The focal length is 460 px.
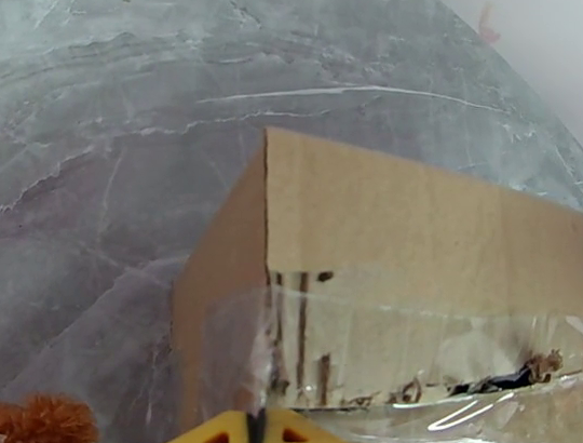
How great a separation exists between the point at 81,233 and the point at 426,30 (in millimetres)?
397

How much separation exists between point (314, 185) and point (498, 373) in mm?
76

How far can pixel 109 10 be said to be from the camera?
301mm

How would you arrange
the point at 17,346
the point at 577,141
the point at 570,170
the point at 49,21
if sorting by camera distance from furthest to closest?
1. the point at 577,141
2. the point at 570,170
3. the point at 49,21
4. the point at 17,346

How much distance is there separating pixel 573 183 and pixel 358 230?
47.5cm

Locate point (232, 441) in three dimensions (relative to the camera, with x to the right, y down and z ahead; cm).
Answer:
(-1.0, 4.1, 7.6)

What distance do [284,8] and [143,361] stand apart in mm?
308

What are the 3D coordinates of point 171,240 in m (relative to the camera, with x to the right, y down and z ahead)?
(-0.070, 0.011, 0.259)

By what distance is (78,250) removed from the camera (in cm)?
23.6

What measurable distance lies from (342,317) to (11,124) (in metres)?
0.25

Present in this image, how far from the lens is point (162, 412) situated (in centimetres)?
22.2

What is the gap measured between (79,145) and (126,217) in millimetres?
57

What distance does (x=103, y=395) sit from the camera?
213mm

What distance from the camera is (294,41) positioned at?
1.169ft

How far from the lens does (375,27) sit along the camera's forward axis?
0.41m

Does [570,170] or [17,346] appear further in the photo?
[570,170]

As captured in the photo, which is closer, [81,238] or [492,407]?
[492,407]

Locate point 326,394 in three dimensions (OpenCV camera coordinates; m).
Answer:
(0.008, 0.039, 0.096)

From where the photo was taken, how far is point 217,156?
0.954 feet

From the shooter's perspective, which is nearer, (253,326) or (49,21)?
(253,326)

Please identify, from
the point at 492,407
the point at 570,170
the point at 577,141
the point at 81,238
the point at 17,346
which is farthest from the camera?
the point at 577,141

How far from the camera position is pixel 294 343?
3.79 inches

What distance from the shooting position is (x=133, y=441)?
0.21 metres
